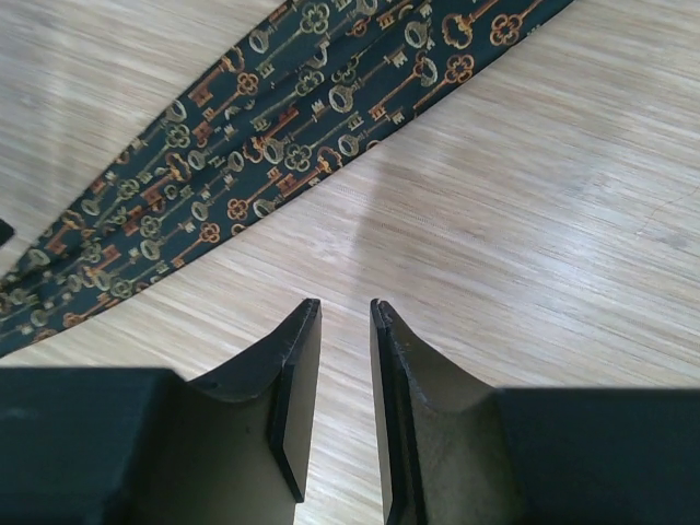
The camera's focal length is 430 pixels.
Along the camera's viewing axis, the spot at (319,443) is 22 cm out.
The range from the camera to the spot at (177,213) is 20 cm.
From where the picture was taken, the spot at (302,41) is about 17 cm away.
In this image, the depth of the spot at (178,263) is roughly 21 cm.
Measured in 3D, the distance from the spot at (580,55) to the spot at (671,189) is 6 cm.
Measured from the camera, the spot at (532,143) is 16 cm away.
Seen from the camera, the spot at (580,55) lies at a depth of 15 cm.
